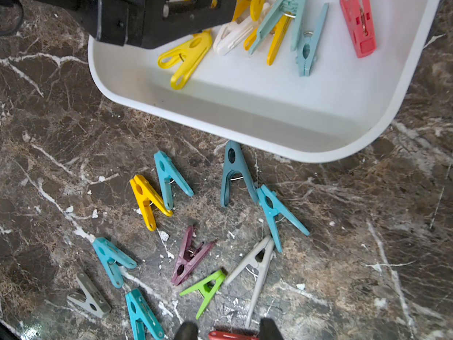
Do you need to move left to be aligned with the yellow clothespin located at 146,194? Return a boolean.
true
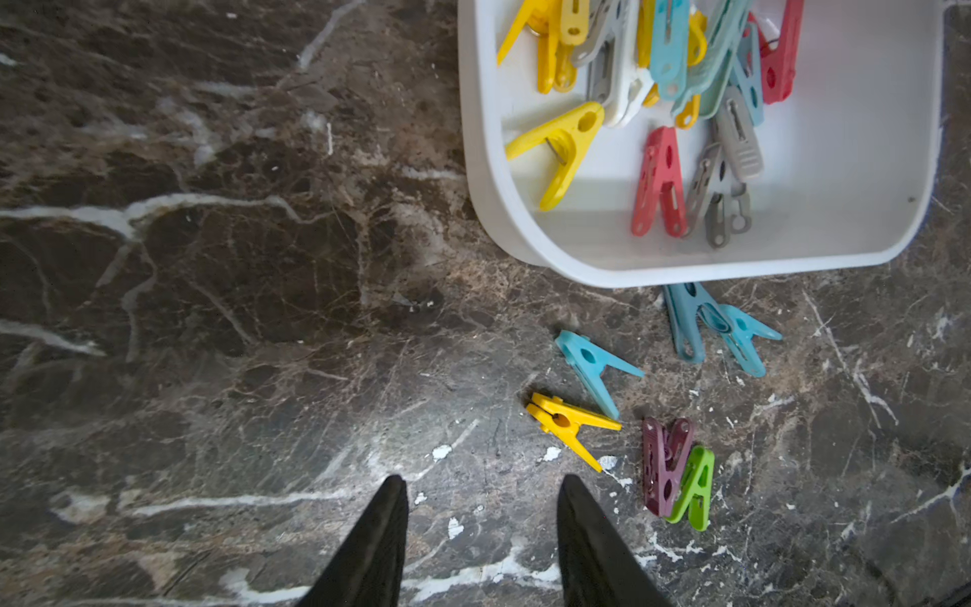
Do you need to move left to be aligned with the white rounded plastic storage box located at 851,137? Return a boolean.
false
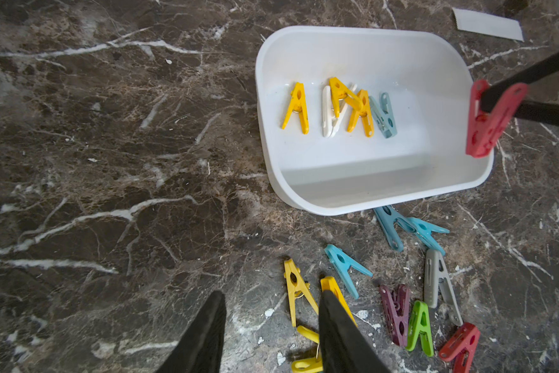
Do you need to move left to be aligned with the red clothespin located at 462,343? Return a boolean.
false
